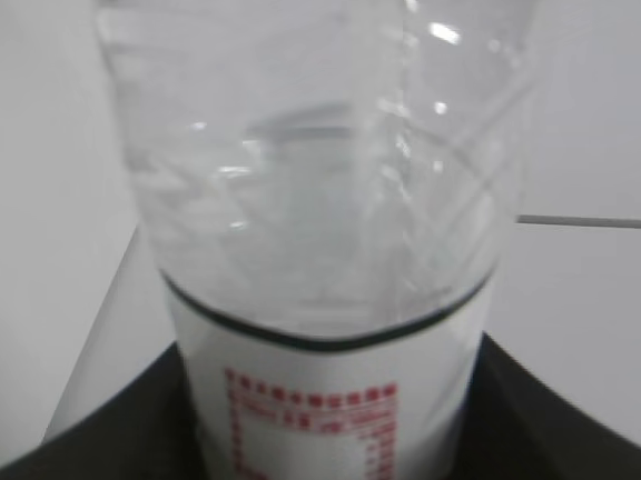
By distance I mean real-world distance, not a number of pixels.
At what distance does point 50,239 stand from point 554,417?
33.1 cm

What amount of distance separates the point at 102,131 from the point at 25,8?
0.097 metres

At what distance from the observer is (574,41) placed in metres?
0.373

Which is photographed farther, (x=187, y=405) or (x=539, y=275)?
(x=539, y=275)

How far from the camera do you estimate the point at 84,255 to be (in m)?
0.373

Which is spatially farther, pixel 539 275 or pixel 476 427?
pixel 539 275

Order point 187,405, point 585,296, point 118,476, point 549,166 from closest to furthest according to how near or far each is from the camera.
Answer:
1. point 118,476
2. point 187,405
3. point 585,296
4. point 549,166

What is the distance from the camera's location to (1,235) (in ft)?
0.990

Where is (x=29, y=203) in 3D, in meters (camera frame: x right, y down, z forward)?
(-0.168, -0.021, 0.322)

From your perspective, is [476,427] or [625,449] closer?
[625,449]

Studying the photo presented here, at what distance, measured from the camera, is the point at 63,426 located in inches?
13.35

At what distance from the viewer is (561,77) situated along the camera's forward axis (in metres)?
0.375

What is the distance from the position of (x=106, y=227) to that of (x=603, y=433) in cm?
38.2

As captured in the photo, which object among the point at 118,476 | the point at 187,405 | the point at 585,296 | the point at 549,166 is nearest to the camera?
the point at 118,476

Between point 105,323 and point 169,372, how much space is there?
1.040 ft

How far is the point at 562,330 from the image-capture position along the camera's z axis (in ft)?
1.032

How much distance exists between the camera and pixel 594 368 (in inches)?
11.71

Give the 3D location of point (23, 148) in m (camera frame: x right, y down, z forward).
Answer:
(-0.169, -0.052, 0.317)

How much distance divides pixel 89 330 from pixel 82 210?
0.269 ft

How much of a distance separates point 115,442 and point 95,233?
0.341 m

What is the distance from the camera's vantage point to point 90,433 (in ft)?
0.245

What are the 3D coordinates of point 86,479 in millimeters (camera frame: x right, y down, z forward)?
(-26, 27, 64)

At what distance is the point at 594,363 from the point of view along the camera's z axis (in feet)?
0.981
